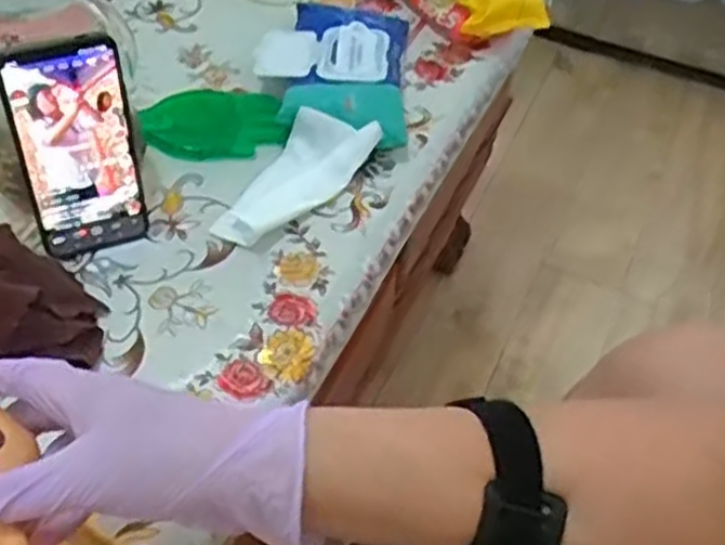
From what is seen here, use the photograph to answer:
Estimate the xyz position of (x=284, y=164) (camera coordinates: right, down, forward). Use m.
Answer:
(-0.064, -0.088, 0.686)

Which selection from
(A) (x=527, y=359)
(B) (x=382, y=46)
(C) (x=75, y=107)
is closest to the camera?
(C) (x=75, y=107)

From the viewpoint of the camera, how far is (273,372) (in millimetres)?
561

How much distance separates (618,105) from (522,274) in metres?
0.47

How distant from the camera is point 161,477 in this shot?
0.35m

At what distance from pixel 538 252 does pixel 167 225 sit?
755 mm

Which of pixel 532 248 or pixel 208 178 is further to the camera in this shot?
pixel 532 248

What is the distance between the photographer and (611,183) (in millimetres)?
1370

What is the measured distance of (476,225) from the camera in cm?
125.2

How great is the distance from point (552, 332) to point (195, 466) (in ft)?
2.99

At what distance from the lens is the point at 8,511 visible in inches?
14.21

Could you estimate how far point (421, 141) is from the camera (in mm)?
732

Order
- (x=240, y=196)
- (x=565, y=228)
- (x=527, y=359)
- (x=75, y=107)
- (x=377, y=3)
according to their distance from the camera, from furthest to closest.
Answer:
(x=565, y=228), (x=527, y=359), (x=377, y=3), (x=240, y=196), (x=75, y=107)

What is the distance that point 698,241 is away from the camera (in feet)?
4.26

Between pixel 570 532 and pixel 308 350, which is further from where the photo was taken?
pixel 308 350

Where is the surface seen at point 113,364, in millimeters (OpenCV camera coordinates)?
(-164, 60, 555)

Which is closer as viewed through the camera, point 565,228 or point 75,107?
point 75,107

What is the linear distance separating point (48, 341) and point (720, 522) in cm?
39.9

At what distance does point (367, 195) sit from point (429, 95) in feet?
0.48

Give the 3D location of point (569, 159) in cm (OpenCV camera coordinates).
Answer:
(33.4, -18.1, 136.5)

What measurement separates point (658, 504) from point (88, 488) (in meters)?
0.24

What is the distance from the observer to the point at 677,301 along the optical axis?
1253mm

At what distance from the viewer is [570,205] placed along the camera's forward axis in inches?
52.73
